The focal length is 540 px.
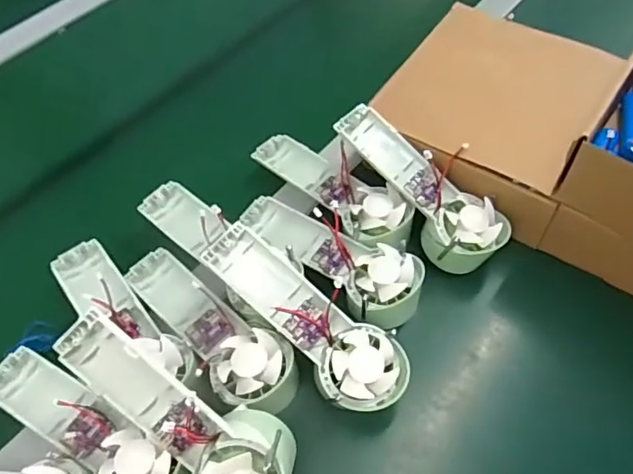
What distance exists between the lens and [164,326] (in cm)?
43.8

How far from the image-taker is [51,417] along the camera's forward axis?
404 mm

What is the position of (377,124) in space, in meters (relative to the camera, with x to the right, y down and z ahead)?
(0.056, -0.101, 0.484)

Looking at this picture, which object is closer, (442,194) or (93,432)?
(93,432)

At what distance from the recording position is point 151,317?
1.457 ft

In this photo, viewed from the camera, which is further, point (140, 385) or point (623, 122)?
point (623, 122)

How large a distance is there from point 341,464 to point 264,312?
0.134 meters

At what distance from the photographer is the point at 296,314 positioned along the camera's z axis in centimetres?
39.6

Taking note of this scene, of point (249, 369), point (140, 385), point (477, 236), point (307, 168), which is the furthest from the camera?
point (307, 168)

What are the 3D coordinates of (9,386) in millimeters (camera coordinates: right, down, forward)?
(-228, 113, 420)

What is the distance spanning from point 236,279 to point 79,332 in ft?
0.373

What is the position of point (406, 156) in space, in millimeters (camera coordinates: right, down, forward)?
(82, -72, 476)

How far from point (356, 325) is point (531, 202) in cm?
20.3

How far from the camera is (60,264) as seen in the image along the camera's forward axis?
47.1 centimetres

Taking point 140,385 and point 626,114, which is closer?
point 140,385

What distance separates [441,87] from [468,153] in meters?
0.086

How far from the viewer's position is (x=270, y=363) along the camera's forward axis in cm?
38.9

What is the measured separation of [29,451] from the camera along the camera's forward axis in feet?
1.341

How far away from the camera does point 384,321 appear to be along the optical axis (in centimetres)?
44.6

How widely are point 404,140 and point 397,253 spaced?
0.351ft

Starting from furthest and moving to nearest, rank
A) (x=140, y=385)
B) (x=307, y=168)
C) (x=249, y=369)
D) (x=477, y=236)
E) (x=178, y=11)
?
(x=178, y=11) > (x=307, y=168) > (x=477, y=236) > (x=249, y=369) > (x=140, y=385)

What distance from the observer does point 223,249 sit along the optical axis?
1.344 ft

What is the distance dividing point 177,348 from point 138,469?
90mm
